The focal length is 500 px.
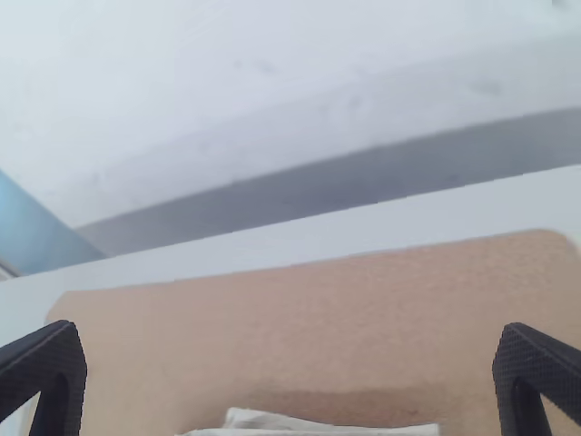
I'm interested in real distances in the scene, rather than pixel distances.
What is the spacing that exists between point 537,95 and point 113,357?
56.8cm

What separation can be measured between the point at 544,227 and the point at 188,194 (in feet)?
1.913

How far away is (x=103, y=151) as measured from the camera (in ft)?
2.372

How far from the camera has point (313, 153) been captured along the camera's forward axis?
0.666 meters

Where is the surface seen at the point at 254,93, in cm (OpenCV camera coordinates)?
(-5.1, -16.4, 58.3)

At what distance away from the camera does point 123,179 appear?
78.1cm

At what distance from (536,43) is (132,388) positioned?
22.00 inches

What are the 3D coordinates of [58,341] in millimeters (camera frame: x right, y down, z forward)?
(-48, 22, 87)

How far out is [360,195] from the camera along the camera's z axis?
73.5 cm

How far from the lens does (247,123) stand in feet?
2.073

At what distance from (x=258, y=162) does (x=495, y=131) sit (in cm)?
32.8

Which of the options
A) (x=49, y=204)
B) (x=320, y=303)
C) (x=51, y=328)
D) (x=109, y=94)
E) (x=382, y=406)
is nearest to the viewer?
(x=51, y=328)

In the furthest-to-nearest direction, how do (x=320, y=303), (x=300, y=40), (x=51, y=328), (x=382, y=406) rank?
(x=300, y=40), (x=320, y=303), (x=382, y=406), (x=51, y=328)

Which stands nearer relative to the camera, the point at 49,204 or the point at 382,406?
the point at 382,406

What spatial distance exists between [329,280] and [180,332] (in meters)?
0.162

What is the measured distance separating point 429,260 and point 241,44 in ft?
1.032

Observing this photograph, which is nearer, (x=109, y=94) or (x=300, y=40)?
(x=300, y=40)

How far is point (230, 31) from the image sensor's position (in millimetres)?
504

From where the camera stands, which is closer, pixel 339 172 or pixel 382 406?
pixel 382 406

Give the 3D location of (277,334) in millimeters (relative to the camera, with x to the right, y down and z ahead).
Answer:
(-17, 88, 414)

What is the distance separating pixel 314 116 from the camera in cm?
60.5

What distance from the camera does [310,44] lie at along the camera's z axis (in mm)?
508

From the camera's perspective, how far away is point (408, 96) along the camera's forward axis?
54.9 centimetres
